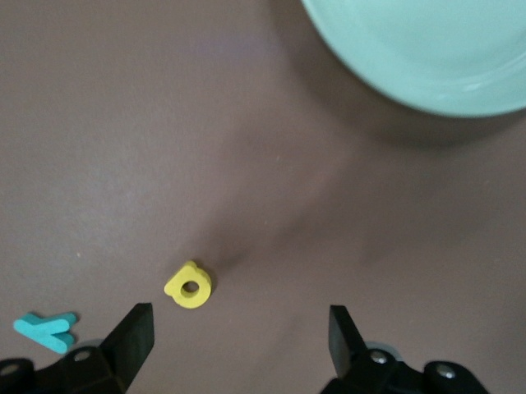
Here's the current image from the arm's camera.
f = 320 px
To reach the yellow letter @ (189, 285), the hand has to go left.
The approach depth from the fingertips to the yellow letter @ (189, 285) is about 3.9cm.
